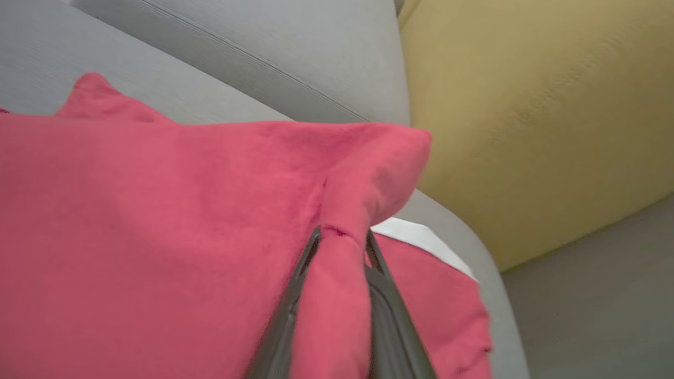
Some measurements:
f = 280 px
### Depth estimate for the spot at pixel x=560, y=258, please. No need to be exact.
49 centimeters

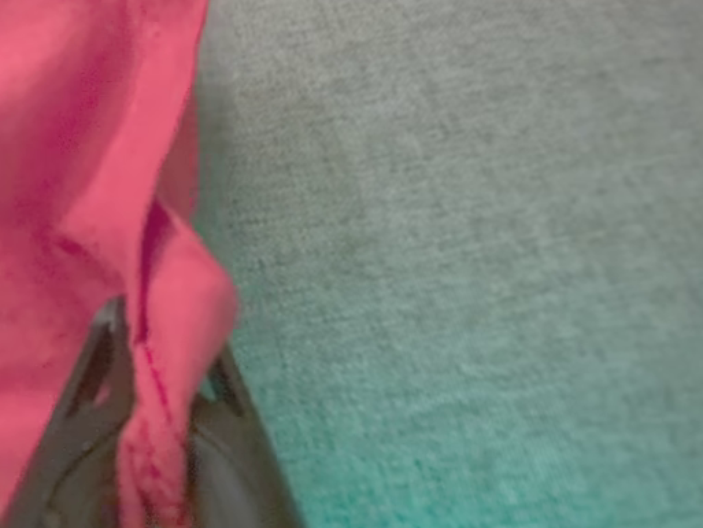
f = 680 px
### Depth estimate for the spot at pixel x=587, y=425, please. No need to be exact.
10 centimeters

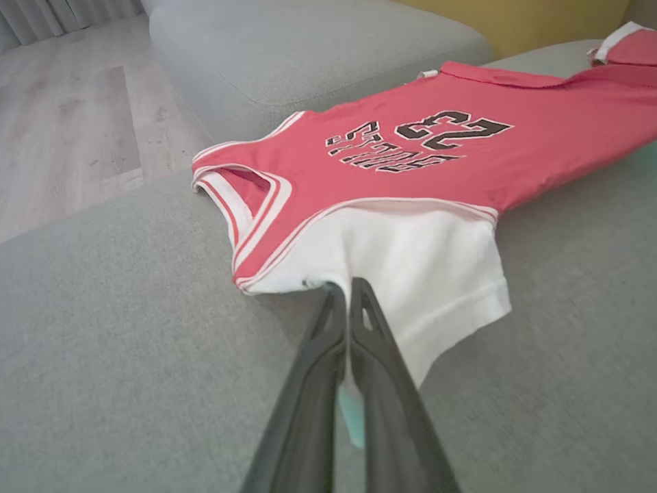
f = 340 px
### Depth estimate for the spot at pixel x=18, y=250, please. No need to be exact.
33 centimeters

